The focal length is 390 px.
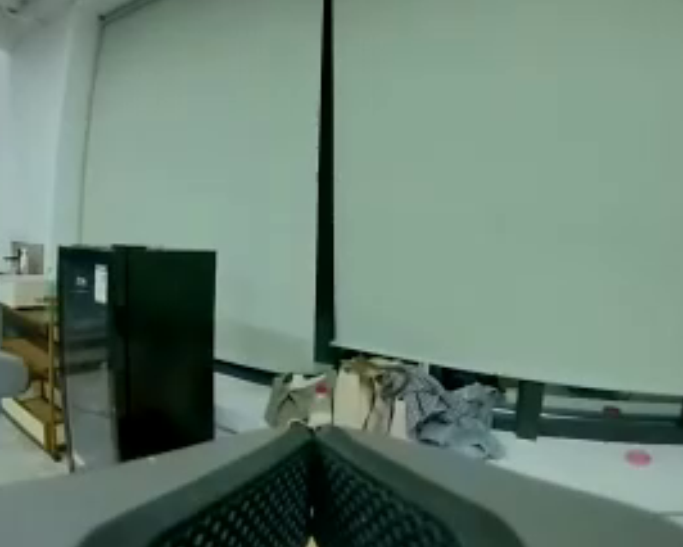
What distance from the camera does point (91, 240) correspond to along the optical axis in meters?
2.15

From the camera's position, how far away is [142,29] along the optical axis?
1908 millimetres

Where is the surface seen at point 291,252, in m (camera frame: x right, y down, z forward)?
(-0.207, -0.084, 1.587)

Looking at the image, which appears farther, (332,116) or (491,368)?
(332,116)

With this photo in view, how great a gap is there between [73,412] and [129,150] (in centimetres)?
150.2

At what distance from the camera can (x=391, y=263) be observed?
1436mm

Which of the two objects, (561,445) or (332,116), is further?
(332,116)

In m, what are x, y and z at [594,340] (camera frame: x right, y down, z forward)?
(0.831, 0.231, 1.161)

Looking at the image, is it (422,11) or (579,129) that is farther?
(422,11)

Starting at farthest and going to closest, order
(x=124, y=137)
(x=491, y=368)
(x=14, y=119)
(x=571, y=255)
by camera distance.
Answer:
(x=14, y=119) → (x=124, y=137) → (x=491, y=368) → (x=571, y=255)

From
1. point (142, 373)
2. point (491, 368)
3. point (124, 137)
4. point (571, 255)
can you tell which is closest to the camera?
point (142, 373)

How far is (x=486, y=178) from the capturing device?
1268 millimetres

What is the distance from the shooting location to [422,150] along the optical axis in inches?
53.20

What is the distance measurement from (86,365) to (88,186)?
1.63 metres

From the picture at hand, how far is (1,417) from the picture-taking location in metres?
1.72

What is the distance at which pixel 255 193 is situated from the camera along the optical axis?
163.4 cm

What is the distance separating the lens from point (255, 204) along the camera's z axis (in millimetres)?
1638

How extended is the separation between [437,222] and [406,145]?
0.31 m

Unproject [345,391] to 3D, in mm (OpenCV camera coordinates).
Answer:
(15, 409, 1320)

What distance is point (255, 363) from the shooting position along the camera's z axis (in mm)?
1702

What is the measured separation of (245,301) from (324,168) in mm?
686

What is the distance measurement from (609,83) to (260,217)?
142.7cm

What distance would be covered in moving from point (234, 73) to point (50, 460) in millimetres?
2045
